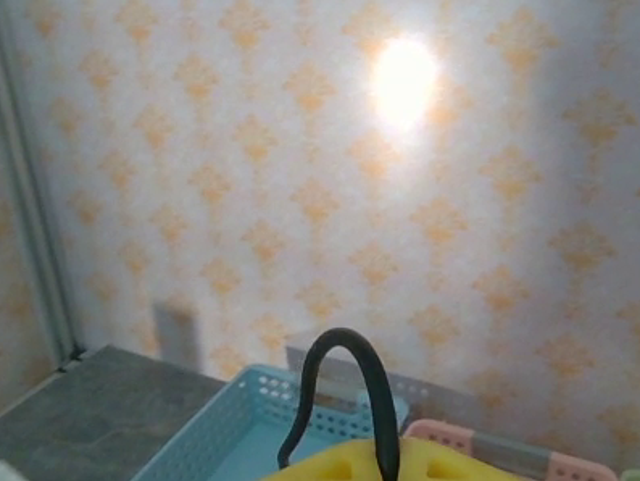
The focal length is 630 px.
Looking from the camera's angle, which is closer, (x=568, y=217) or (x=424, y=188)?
(x=568, y=217)

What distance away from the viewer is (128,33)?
28.86 inches

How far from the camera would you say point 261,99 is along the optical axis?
67.8cm

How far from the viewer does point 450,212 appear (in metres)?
0.618

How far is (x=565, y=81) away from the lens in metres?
0.515

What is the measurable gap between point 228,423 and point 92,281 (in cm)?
33.6

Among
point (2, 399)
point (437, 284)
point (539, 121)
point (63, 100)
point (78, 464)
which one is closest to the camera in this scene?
point (539, 121)

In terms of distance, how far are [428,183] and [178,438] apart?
0.361m

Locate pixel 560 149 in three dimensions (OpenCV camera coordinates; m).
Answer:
(0.214, -0.081, 0.539)

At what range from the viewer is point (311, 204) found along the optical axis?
0.698 metres

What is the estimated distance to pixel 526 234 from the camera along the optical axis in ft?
1.924

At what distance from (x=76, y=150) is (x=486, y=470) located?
0.854 m

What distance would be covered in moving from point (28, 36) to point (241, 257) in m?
0.378

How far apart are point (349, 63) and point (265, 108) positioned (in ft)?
0.376

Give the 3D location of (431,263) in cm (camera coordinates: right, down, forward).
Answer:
(11.7, 2.4, 65.1)

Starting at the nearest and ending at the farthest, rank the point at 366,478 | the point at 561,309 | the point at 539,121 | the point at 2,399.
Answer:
1. the point at 366,478
2. the point at 539,121
3. the point at 561,309
4. the point at 2,399

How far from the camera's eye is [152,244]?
0.851 meters

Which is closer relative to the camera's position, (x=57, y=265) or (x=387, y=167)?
(x=387, y=167)

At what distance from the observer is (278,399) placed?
0.762 metres

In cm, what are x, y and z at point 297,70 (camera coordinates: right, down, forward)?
(-2.1, -17.2, 64.3)

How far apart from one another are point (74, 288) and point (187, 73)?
0.417m

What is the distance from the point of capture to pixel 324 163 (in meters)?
0.670
